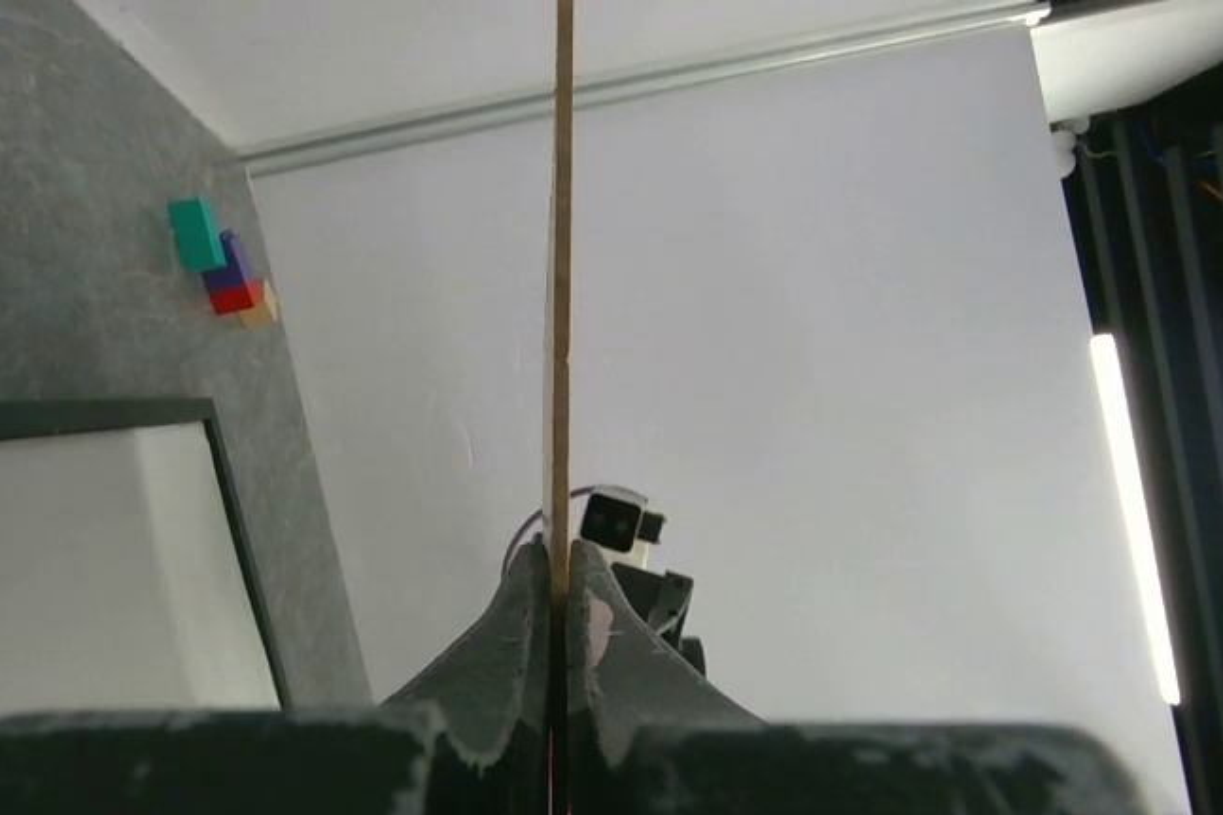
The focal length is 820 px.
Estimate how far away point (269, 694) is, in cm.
60.6
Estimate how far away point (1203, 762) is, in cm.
226.7
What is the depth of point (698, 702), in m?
0.079
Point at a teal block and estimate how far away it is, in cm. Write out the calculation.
Position in the image: (193, 218)
Edges: (186, 199), (206, 270)
Size in pixels = sqrt((206 - 186)^2 + (270 - 199)^2) = 74 px
Actual size ≈ 5.5 cm
Distance = focal length * actual size / size in pixels = 820 * 5.5 / 74 = 60.9 cm
